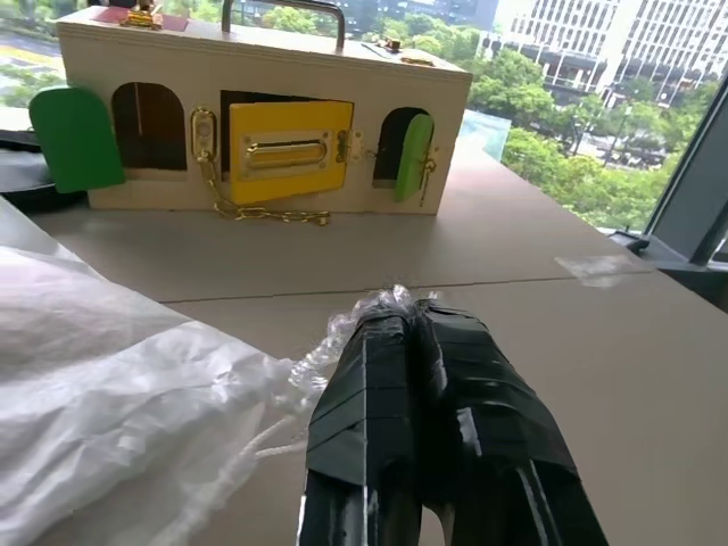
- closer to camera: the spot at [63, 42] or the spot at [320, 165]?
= spot at [63, 42]
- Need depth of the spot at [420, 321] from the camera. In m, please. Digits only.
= 0.087
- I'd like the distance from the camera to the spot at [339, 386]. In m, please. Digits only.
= 0.070
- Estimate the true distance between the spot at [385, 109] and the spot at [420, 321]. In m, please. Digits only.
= 0.328
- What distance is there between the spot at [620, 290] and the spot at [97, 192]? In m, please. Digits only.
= 0.453
